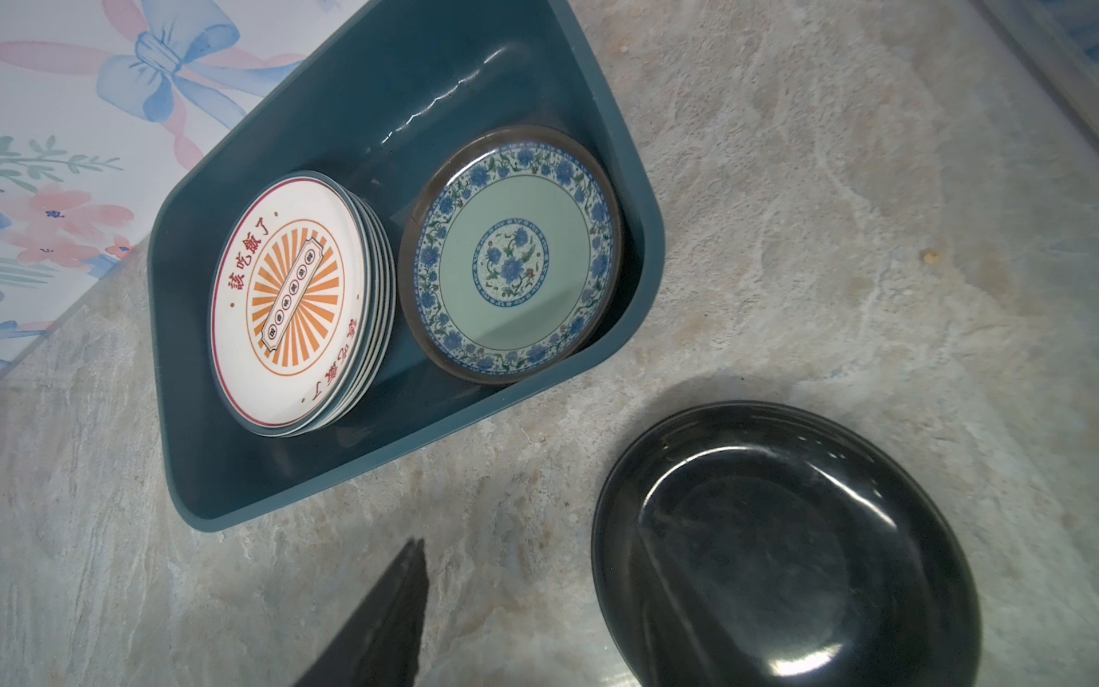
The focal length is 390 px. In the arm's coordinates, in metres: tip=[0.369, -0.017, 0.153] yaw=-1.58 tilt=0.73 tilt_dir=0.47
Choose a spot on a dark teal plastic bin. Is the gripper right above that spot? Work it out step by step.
Dark teal plastic bin: pixel (429, 72)
Where the gripper would land: (613, 483)
Gap right in the picture ≈ -0.120 m
Gap up in the picture ≈ 0.259 m
Picture right, in the arm's axes = (cos(yaw), sin(yaw)) = (cos(-1.58), sin(-1.58)) = (-0.009, -1.000)
Picture up, in the arm's axes = (-sin(yaw), cos(yaw)) = (1.000, -0.009)
Move = gap right × picture right + gap up × picture up = -0.120 × (-0.009, -1.000) + 0.259 × (1.000, -0.009) = (0.260, 0.118) m
New position = tip + move = (0.369, -0.017) + (0.260, 0.118) = (0.629, 0.101) m
Length of the move = √(0.260² + 0.118²) = 0.286 m
Lined up (within 0.02 m)? 0.286 ≥ 0.02, so no
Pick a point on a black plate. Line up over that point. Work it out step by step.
Black plate: pixel (780, 566)
Where the gripper would land: (613, 483)
Gap right in the picture ≈ 0.077 m
Gap up in the picture ≈ -0.033 m
Picture right, in the arm's axes = (cos(yaw), sin(yaw)) = (cos(-1.58), sin(-1.58)) = (-0.009, -1.000)
Picture up, in the arm's axes = (-sin(yaw), cos(yaw)) = (1.000, -0.009)
Move = gap right × picture right + gap up × picture up = 0.077 × (-0.009, -1.000) + (-0.033) × (1.000, -0.009) = (-0.034, -0.077) m
New position = tip + move = (0.369, -0.017) + (-0.034, -0.077) = (0.335, -0.094) m
Length of the move = √((-0.034)² + (-0.077)²) = 0.084 m
Lined up before the move (within 0.02 m)? 0.084 ≥ 0.02, so no
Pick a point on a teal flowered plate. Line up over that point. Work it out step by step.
Teal flowered plate: pixel (513, 232)
Where the gripper would land: (613, 483)
Gap right in the picture ≈ -0.059 m
Gap up in the picture ≈ 0.140 m
Picture right, in the arm's axes = (cos(yaw), sin(yaw)) = (cos(-1.58), sin(-1.58)) = (-0.009, -1.000)
Picture up, in the arm's axes = (-sin(yaw), cos(yaw)) = (1.000, -0.009)
Move = gap right × picture right + gap up × picture up = -0.059 × (-0.009, -1.000) + 0.140 × (1.000, -0.009) = (0.141, 0.058) m
New position = tip + move = (0.369, -0.017) + (0.141, 0.058) = (0.510, 0.041) m
Length of the move = √(0.141² + 0.058²) = 0.152 m
Lined up before the move (within 0.02 m)? 0.152 ≥ 0.02, so no
